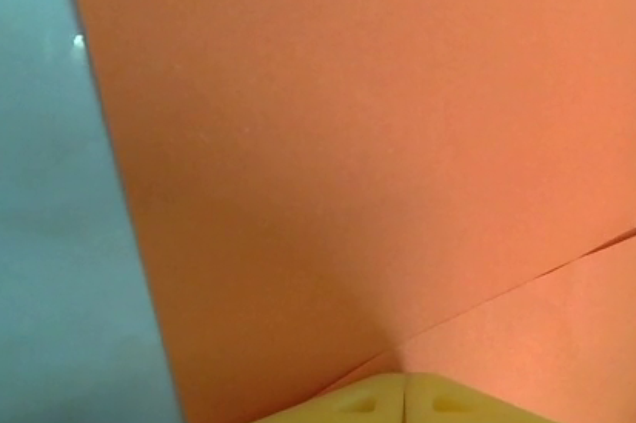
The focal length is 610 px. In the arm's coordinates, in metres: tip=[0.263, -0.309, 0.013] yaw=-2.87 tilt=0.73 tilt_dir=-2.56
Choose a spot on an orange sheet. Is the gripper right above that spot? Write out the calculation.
Orange sheet: pixel (373, 22)
Going straight down, the gripper lands at: (402, 399)
Error right in the image ~ -0.004 m
Error up in the image ~ 0.056 m
Image right, in the arm's axes = (cos(yaw), sin(yaw)) = (cos(-2.87), sin(-2.87)) = (-0.963, -0.268)
Image up, in the arm's axes = (-sin(yaw), cos(yaw)) = (0.268, -0.963)
Move = error right * image right + error up * image up = -0.004 * (-0.963, -0.268) + 0.056 * (0.268, -0.963) = (0.019, -0.053) m
Goal = tip + move = (0.263, -0.309) + (0.019, -0.053) = (0.282, -0.362) m
Distance to move = sqrt(0.019**2 + (-0.053)**2) = 0.056 m
Lined up (within 0.02 m)? 0.056 >= 0.02, so no
